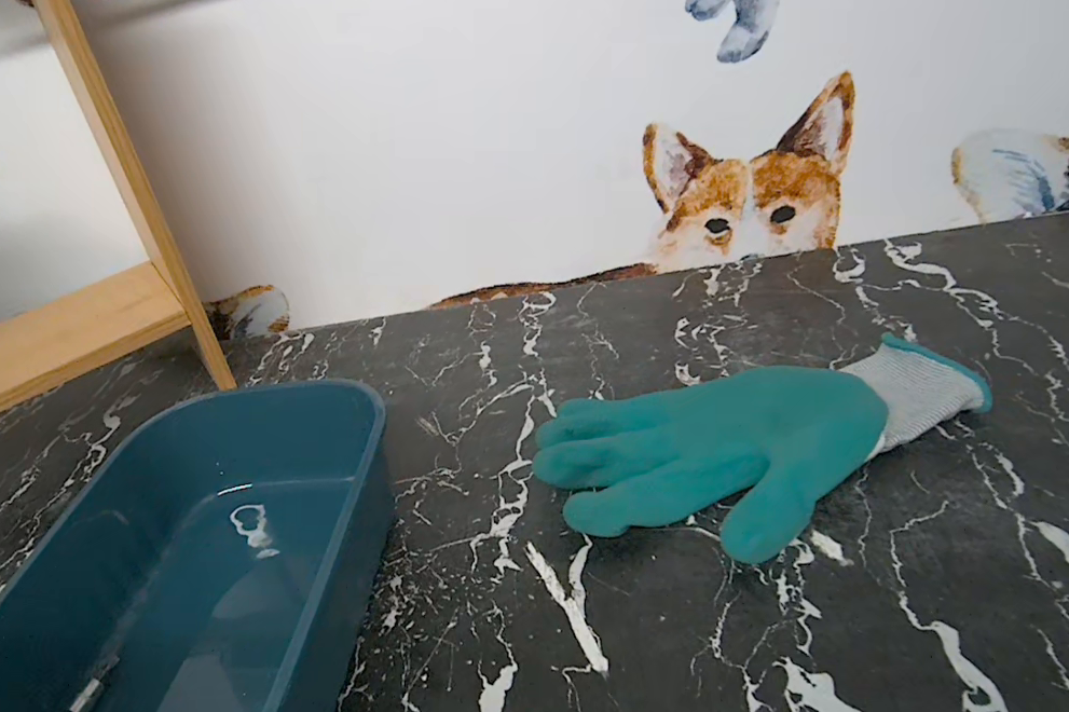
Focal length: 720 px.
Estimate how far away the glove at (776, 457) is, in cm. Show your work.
Actual size ≈ 18.7 cm
Opposite edges: (567, 501), (932, 426)
Size in the image = √((932 − 567)² + (501 − 426)²) = 373 px
Distance from the camera = focal length × actual size / size in the image = 720 × 18.7 / 373 = 36.1 cm
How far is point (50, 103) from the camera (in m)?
0.62
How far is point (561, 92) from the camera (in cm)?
54.8
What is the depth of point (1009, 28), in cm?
48.2
